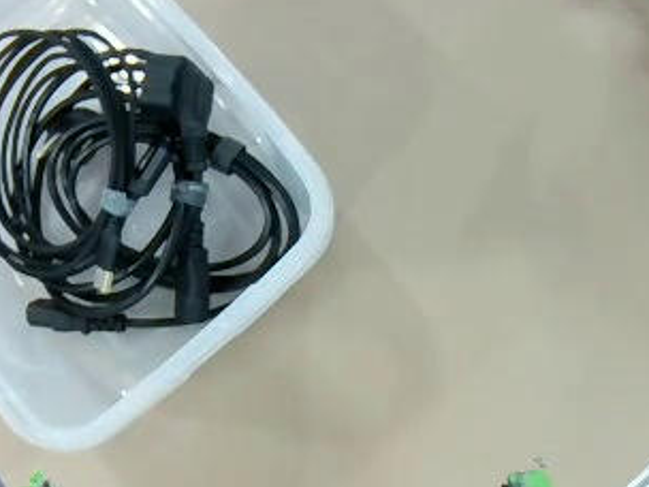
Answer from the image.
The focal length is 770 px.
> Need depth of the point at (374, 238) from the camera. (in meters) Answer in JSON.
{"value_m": 0.491}
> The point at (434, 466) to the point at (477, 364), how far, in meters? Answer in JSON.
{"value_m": 0.068}
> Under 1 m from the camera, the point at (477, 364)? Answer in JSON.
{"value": true}
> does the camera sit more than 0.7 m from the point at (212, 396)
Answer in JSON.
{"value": false}
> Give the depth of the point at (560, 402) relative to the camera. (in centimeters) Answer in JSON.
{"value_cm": 45.9}
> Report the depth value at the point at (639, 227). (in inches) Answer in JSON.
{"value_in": 18.7}
